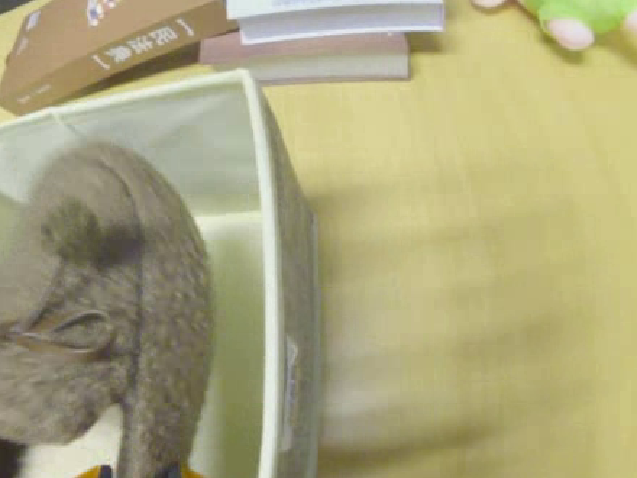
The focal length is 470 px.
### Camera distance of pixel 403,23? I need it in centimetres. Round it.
36

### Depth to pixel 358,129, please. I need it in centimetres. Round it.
38

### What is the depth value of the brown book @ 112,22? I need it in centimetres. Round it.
40

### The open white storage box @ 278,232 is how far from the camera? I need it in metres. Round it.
0.16

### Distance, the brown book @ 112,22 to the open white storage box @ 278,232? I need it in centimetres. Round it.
39

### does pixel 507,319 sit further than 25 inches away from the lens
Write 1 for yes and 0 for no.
0

